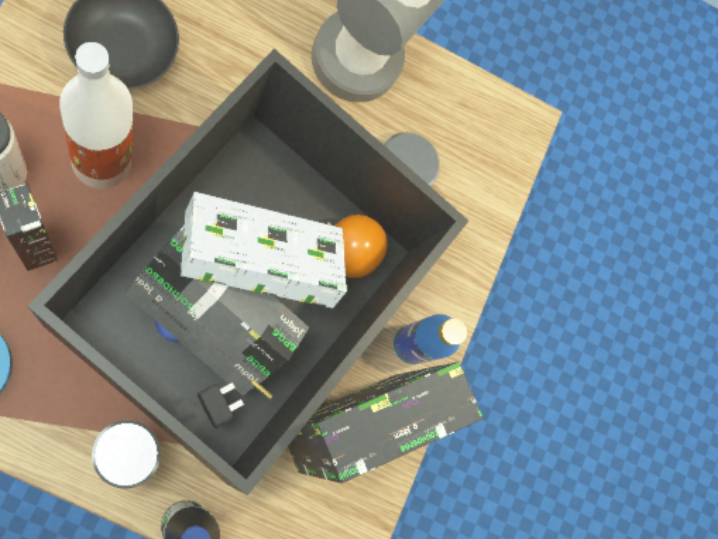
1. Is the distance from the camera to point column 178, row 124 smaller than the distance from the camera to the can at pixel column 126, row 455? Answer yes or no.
no
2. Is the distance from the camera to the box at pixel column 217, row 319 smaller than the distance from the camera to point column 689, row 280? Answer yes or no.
yes
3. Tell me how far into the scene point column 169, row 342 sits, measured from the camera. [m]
1.01 m
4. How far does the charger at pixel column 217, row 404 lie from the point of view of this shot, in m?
0.93 m
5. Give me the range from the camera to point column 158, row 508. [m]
0.98 m
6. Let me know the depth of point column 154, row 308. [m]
0.93 m
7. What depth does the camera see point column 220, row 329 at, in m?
0.91 m
